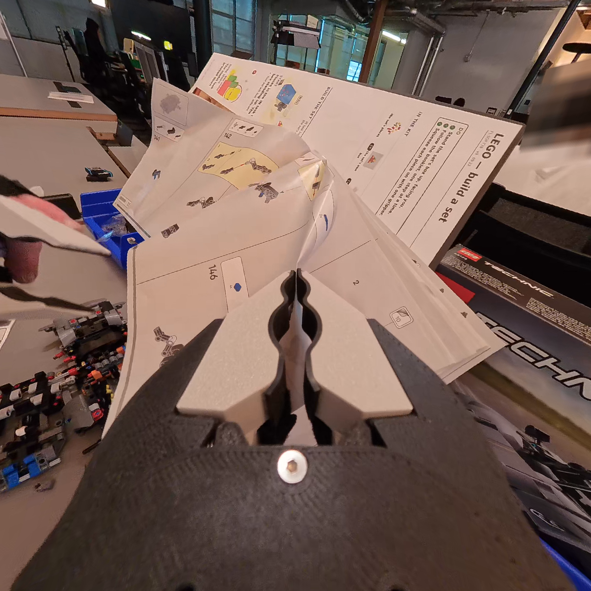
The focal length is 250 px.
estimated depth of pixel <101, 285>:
19.4in
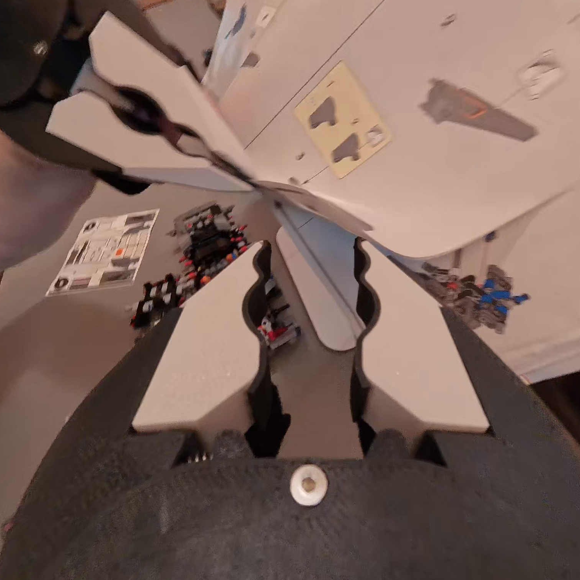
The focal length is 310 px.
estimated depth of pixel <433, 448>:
2.4in
